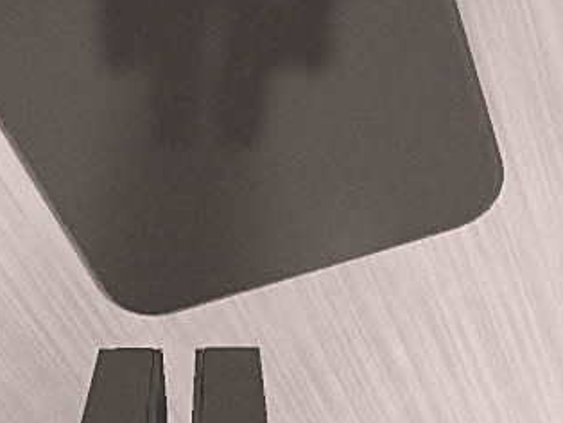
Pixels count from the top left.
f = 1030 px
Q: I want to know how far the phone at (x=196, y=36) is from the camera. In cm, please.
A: Depth: 15.4 centimeters.
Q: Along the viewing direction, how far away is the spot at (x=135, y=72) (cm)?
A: Estimated at 15.7 centimeters.
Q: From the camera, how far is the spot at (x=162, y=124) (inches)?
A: Somewhere near 6.4 inches.
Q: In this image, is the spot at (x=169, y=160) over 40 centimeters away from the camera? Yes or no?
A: no
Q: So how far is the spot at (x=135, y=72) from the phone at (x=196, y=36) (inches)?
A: I get 0.4 inches.
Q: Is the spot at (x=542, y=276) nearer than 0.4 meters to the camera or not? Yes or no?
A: yes
